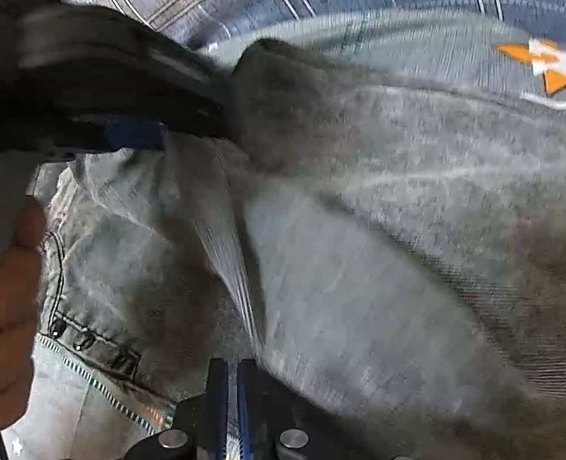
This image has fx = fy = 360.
1. Any pants in view? Answer yes or no.
yes
